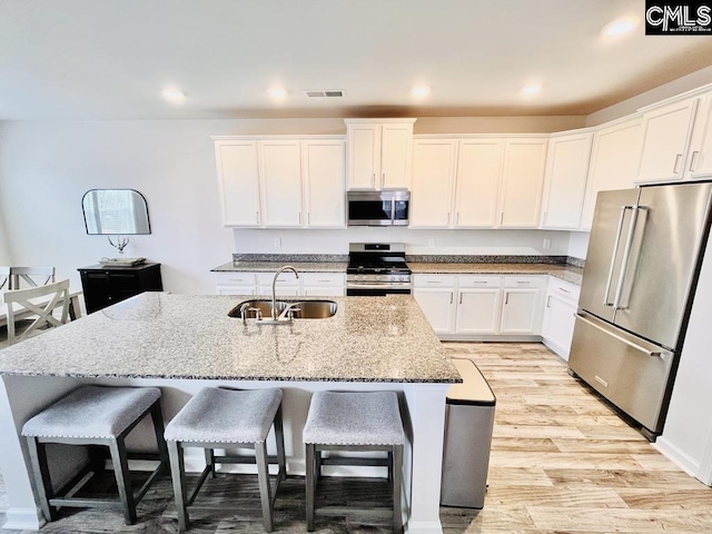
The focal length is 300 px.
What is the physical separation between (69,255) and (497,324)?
5.81 m

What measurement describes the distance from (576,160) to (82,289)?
6.14m

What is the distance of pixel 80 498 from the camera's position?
1579 millimetres

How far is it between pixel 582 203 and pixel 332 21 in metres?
3.05

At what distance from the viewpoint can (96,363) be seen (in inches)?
52.6

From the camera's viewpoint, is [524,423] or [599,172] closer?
[524,423]

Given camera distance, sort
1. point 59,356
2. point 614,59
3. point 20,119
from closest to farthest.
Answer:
point 59,356, point 614,59, point 20,119

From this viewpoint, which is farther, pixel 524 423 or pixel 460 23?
pixel 524 423

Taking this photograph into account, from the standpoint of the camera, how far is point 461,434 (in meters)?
1.53

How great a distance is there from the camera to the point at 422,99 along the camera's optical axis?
3.07m

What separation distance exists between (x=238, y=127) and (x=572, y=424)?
4619 millimetres

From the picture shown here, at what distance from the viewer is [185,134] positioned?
3836 mm

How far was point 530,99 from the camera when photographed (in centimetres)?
308

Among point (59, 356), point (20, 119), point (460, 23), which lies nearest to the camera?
point (59, 356)

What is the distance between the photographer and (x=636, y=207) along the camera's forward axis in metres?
2.16

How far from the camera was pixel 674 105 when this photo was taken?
2.06m

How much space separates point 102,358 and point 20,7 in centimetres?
194

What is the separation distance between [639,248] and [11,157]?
22.8 ft

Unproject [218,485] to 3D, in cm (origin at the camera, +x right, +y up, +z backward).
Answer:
(-81, -128, -174)

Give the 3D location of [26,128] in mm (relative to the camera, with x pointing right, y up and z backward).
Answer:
(-4273, 1794, -3828)

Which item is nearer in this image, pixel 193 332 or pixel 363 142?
pixel 193 332

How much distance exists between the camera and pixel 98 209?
13.3 feet

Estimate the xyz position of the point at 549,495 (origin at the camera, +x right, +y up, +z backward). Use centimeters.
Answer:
(110, -131, -169)
